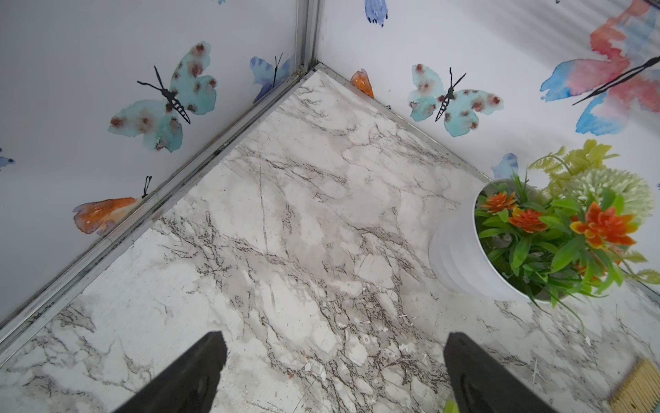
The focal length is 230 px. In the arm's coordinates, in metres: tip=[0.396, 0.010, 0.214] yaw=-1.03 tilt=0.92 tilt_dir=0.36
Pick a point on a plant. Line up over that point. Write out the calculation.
Plant: pixel (464, 257)
Spot straight below the gripper: (294, 330)
Offset right in the image ~ 0.173 m
Offset up in the image ~ 0.068 m
Image right, in the arm's axes = (cos(yaw), sin(yaw)) = (cos(-1.03), sin(-1.03)) = (0.515, -0.857)
Image up, in the arm's axes = (-sin(yaw), cos(yaw)) = (0.857, 0.515)
Move = offset right * image right + offset up * image up = 0.173 * (0.515, -0.857) + 0.068 * (0.857, 0.515) = (0.147, -0.113) m
New position = tip + move = (0.396, 0.010) + (0.147, -0.113) = (0.543, -0.103) m
Distance to move = sqrt(0.147**2 + (-0.113)**2) = 0.185 m
Lined up before moving (within 0.02 m)? 0.185 >= 0.02, so no
